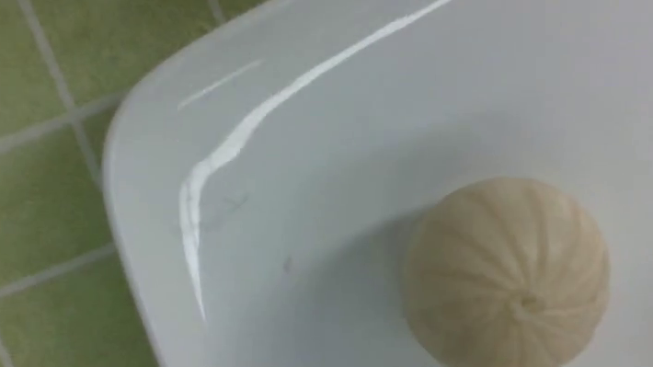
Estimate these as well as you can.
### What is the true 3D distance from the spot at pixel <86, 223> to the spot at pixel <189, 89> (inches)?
Measured in 3D, the distance from the spot at pixel <86, 223> to the spot at pixel <189, 89> is 2.0 in.

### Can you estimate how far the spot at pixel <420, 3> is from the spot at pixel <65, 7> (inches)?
The Euclidean distance from the spot at pixel <65, 7> to the spot at pixel <420, 3> measures 3.9 in.

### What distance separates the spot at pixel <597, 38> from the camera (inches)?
Measured from the camera, the spot at pixel <597, 38> is 9.1 in away.

